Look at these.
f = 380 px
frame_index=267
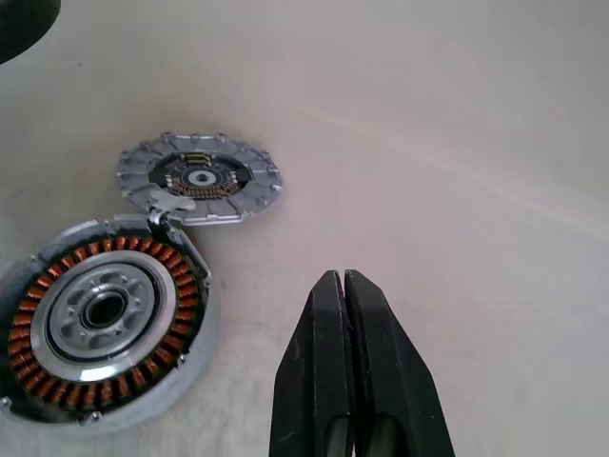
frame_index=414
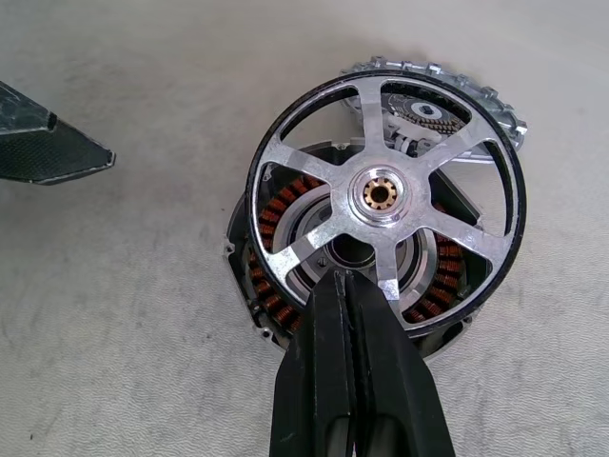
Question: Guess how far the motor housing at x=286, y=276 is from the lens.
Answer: Approx. 103 millimeters.

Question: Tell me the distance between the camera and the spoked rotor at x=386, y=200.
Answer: Approx. 98 millimeters.

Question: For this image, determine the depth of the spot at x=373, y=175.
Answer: Approx. 98 millimeters.

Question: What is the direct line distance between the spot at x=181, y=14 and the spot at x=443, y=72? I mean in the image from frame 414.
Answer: Approx. 189 millimeters.

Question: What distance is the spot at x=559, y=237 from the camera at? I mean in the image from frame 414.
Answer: Approx. 156 millimeters.

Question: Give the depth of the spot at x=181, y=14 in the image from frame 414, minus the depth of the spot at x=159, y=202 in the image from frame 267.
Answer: 89 millimeters.

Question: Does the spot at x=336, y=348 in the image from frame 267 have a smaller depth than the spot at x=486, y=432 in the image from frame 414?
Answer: Yes.

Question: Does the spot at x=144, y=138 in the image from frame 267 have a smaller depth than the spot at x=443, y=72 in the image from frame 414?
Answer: No.

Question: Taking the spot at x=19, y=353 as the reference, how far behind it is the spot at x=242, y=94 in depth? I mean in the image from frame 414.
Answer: Approx. 76 millimeters.

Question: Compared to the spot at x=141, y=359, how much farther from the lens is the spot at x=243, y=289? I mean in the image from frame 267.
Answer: Approx. 43 millimeters.

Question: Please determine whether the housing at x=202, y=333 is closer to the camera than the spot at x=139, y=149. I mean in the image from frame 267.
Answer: Yes.

